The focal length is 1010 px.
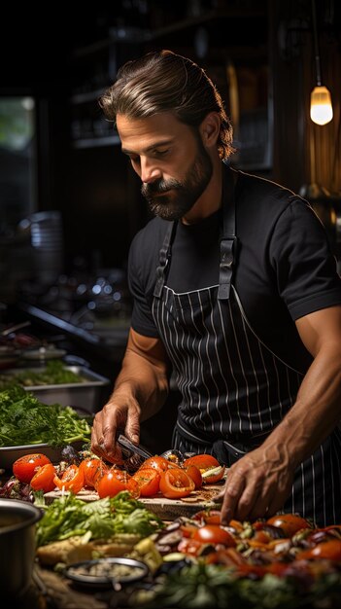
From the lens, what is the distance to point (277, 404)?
3215mm

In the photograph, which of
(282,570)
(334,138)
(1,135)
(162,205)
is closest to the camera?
(282,570)

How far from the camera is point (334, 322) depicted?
110 inches

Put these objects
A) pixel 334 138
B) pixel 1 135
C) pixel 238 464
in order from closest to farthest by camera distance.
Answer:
pixel 238 464 → pixel 334 138 → pixel 1 135

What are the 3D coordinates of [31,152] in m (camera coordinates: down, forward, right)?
(-1.73, 11.49, -1.58)

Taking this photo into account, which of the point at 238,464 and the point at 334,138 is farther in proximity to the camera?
the point at 334,138

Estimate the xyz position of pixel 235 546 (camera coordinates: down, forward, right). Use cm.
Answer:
(53, 223, 14)

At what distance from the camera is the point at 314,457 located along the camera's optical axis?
3.19 meters

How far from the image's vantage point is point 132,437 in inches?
120

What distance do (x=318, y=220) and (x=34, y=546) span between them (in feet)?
4.46

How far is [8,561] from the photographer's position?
2020 mm

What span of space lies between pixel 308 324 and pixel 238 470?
58cm

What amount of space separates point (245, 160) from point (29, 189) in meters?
5.12

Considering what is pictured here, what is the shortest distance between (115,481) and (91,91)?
7.71m

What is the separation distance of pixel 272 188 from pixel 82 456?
40.7 inches

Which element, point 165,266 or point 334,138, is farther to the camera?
point 334,138

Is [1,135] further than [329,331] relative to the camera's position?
Yes

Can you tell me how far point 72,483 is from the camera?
2.75 meters

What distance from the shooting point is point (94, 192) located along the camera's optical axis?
11047 mm

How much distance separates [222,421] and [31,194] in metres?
8.70

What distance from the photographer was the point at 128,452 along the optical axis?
9.61 ft

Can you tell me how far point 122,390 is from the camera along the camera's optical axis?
3.32 metres

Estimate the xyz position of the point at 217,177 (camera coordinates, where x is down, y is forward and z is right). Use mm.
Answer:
(-412, 3287, 152)
